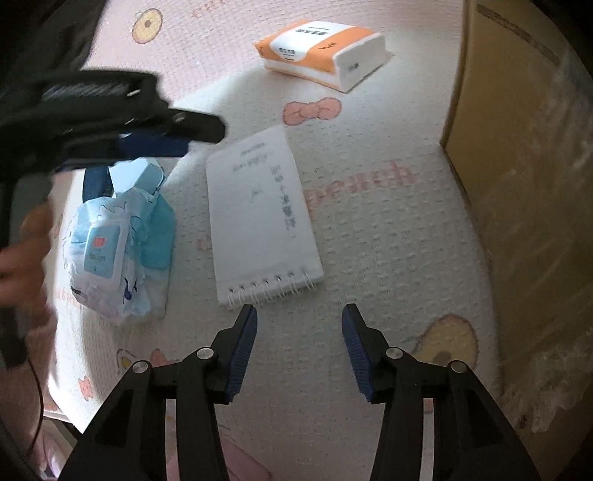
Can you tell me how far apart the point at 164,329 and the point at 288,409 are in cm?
11.1

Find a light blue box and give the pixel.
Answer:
[145, 173]

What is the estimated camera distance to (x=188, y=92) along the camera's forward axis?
0.231 metres

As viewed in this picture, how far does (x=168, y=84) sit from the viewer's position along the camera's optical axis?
0.214m

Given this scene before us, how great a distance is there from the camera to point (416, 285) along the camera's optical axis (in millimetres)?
115

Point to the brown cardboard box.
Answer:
(519,147)

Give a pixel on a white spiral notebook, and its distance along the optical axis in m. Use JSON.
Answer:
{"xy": [259, 218], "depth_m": 0.147}

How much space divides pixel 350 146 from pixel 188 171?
0.143 metres

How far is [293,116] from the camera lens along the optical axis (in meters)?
0.171

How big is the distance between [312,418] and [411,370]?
0.082 meters

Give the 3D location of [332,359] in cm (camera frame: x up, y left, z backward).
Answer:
(-6.4, -2.0, -11.6)

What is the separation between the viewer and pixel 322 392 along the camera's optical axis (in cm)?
11.2

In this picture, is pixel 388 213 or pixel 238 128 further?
pixel 238 128

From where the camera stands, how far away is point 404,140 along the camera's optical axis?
140mm

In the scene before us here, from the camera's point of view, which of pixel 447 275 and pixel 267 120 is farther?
pixel 267 120

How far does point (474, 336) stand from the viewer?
0.316 ft

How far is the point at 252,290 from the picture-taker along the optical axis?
0.135 m

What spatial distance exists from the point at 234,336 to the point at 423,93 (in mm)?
233

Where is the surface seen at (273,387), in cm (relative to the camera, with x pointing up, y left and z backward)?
(-8.6, 1.4, -11.9)
